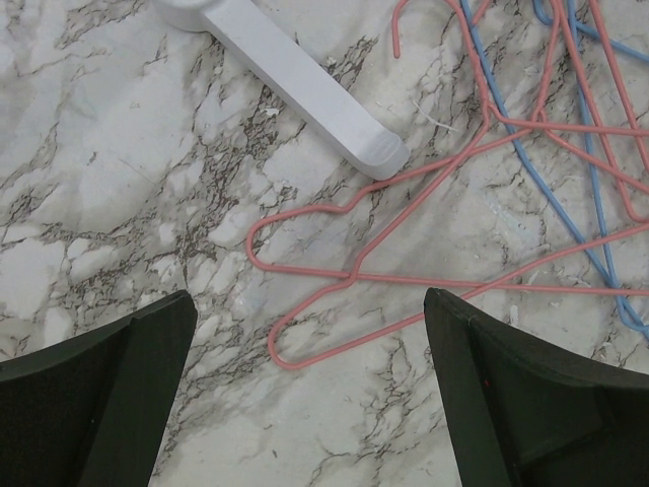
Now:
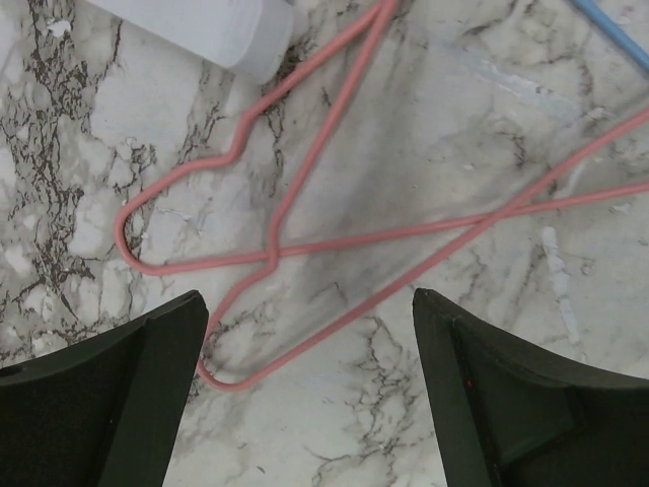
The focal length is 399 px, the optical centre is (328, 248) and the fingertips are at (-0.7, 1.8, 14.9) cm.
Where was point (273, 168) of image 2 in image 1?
[366, 224]
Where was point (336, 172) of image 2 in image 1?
[401, 237]
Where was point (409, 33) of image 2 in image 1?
[459, 177]
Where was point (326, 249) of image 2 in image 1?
[383, 281]
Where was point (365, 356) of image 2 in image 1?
[385, 368]
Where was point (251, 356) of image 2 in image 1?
[305, 349]
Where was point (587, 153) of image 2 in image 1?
[540, 264]
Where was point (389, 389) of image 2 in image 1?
[394, 399]
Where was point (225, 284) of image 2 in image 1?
[309, 289]
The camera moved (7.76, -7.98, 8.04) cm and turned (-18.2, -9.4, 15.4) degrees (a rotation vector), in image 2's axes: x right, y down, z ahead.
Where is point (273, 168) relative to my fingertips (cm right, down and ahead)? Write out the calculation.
Match in image 1: (366, 224)
Lens distortion: small
Corrected for the turn = (366, 224) rotated by (18.2, 9.4, -15.4) degrees = (412, 68)
Parallax in x = 412 - 273 = 139 px
Pixels from centre = 412 - 328 = 84 px
Depth = (focal length * move right - pixels from centre * move ahead) / parallax = (399 * 7.76 - 84 * 8.04) / 139 = (3096.24 - 675.36) / 139 = 2420.88 / 139 = 17.4 cm
Right of the camera = (x - centre x) * depth / focal length = (273 - 328) * 17.4 / 399 = -2.4 cm
Down from the camera = (y - centre y) * depth / focal length = (168 - 248) * 17.4 / 399 = -3.5 cm
Offset = (right, down, depth) - fingertips = (-2.4, -3.5, 17.4) - (-0.7, 1.8, 14.9) = (-1.7, -5.3, 2.5) cm
Between the fingers? no
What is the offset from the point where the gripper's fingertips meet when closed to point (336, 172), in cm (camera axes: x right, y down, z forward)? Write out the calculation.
Match in image 1: (401, 237)
Lens distortion: small
Corrected for the turn = (401, 237) rotated by (18.2, 9.4, -15.4) degrees = (454, 71)
Parallax in x = 454 - 336 = 118 px
Pixels from centre = 454 - 328 = 126 px
Depth = (focal length * move right - pixels from centre * move ahead) / parallax = (399 * 7.76 - 126 * 8.04) / 118 = (3096.24 - 1013.04) / 118 = 2083.2 / 118 = 17.7 cm
Right of the camera = (x - centre x) * depth / focal length = (336 - 328) * 17.7 / 399 = 0.4 cm
Down from the camera = (y - centre y) * depth / focal length = (172 - 248) * 17.7 / 399 = -3.4 cm
Offset = (right, down, depth) - fingertips = (0.4, -3.4, 17.7) - (-0.7, 1.8, 14.9) = (1.1, -5.2, 2.8) cm
Between the fingers? no
